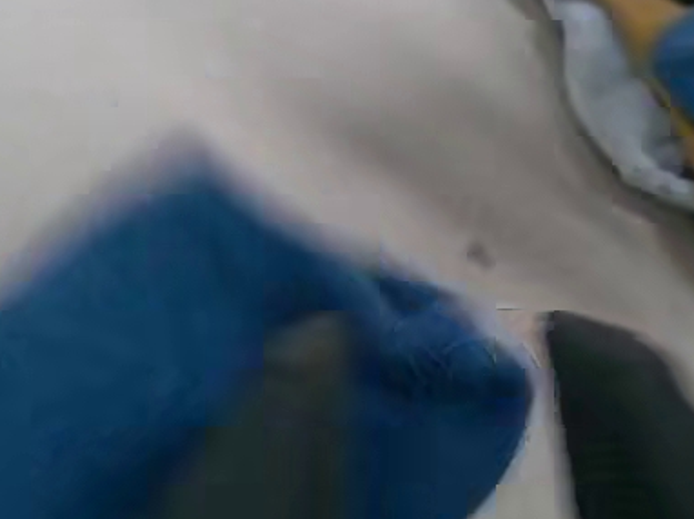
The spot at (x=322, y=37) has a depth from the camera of 230 mm.
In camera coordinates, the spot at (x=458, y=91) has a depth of 229 mm.
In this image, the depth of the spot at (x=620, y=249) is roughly 199 mm.
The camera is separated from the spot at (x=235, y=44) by 220 mm.
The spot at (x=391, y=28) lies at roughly 241 mm from the camera.
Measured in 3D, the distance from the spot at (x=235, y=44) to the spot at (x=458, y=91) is 71 mm.
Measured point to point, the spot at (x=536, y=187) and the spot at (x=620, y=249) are 30 mm apart.
